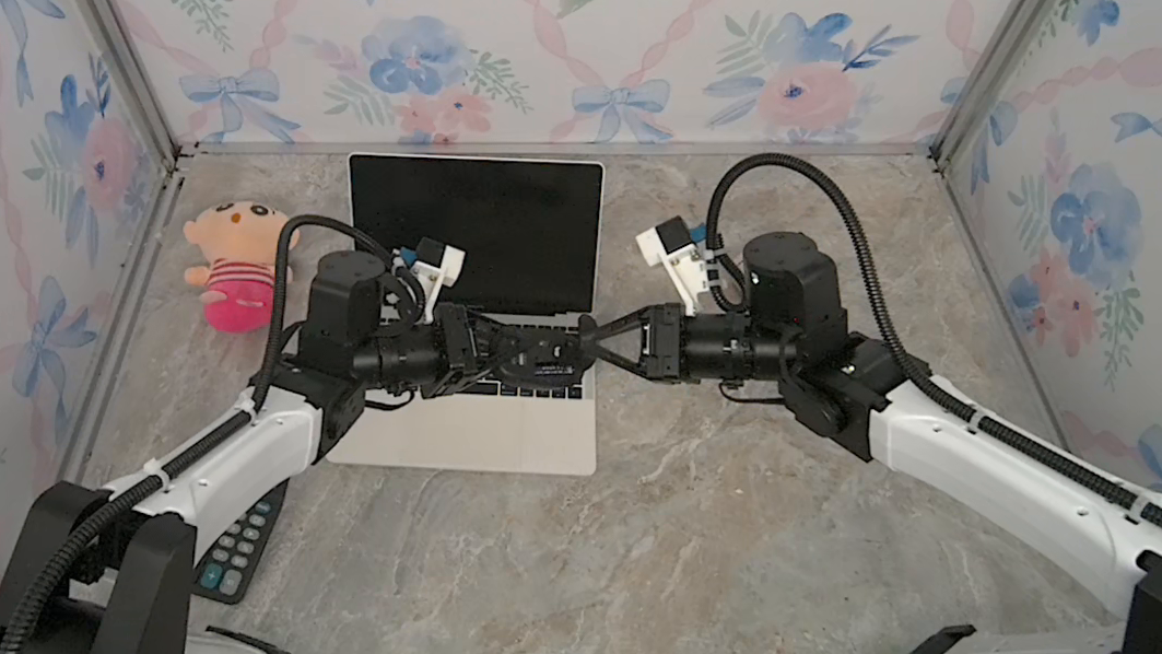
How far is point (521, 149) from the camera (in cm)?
124.4
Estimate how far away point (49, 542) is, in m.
0.443
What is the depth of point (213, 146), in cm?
125.1
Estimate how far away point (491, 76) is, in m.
1.164
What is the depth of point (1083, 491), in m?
0.478
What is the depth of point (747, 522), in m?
0.879
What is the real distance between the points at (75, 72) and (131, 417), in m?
0.437
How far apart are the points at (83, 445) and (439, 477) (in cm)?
42.3
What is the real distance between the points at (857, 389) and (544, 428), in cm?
42.8
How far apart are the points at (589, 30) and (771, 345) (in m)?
0.583
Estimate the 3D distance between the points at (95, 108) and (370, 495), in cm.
62.7
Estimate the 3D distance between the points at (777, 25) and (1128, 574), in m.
0.809
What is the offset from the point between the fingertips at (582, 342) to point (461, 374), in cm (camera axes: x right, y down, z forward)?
-11.0, 2.6, -2.1
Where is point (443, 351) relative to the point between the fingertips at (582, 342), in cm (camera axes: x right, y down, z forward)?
-12.7, 0.5, -2.2
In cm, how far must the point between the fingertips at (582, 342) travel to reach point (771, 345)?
17.2
